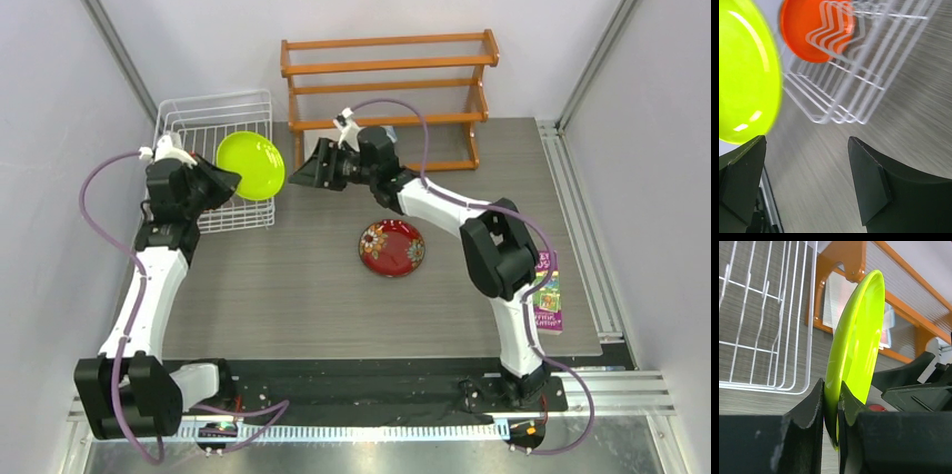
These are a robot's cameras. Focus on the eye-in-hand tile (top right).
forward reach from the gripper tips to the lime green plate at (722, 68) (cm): 7.8
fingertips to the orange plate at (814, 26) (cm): 29.8
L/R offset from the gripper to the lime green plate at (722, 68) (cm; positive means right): -8.7
